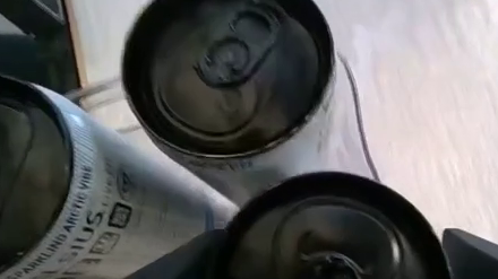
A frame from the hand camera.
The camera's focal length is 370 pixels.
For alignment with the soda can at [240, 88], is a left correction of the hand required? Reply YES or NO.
YES
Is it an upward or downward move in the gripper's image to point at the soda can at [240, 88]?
up
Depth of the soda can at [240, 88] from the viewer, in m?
around 0.091m
